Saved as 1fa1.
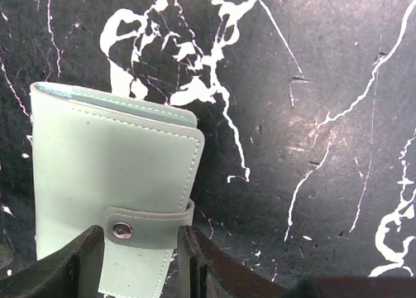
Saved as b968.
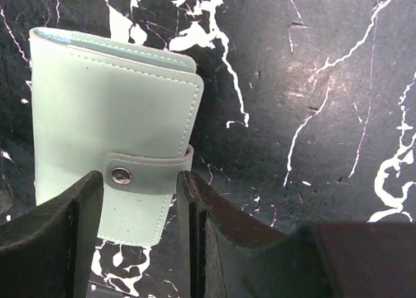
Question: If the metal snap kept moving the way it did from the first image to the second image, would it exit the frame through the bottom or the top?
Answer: The top

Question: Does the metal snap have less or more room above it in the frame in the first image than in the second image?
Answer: More

